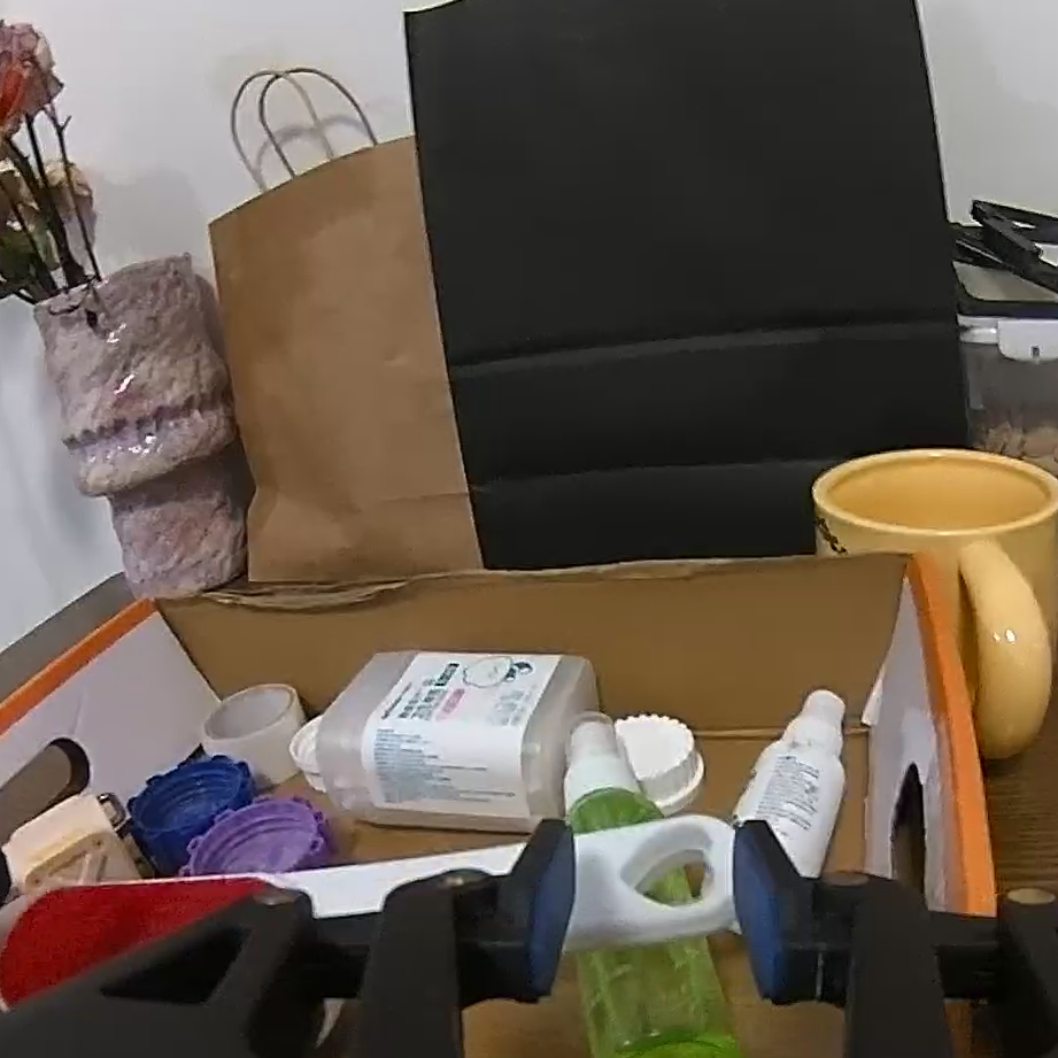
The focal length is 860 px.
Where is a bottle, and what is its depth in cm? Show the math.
Position in the image: (796, 786)
Opposite edges: (759, 756), (841, 795)
Apparent span = √((841 - 759)² + (795 - 756)²) = 91 px
Actual span ≈ 2.7 cm
Depth = focal length · actual span / apparent span = 860 · 2.7 / 91 = 25.5 cm
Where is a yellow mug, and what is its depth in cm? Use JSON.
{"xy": [987, 548], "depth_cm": 25.8}
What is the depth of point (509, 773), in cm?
25.6
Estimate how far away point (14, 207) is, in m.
0.390
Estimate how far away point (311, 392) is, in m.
0.494
